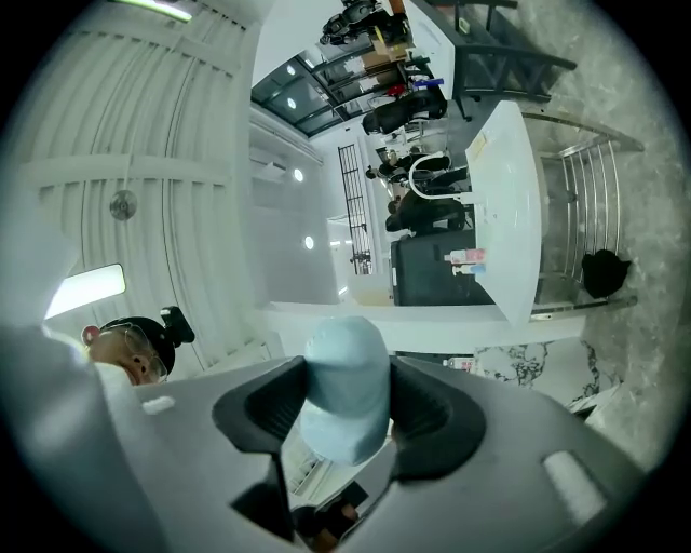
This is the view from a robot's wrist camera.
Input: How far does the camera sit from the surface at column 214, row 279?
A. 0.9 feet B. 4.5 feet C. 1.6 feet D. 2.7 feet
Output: B.
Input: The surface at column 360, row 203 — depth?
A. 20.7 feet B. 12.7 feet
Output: A.
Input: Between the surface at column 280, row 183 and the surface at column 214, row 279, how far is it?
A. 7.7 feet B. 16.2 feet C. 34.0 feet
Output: B.
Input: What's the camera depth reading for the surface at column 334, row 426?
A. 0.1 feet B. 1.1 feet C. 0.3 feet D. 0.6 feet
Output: C.
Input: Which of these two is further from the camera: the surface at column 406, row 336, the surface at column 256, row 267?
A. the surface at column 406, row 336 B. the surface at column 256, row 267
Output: B.
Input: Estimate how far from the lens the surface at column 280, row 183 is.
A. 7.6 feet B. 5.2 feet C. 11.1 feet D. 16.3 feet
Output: D.
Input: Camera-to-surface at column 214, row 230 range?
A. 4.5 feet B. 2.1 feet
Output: A.
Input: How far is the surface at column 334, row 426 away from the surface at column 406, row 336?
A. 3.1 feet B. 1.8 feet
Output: A.
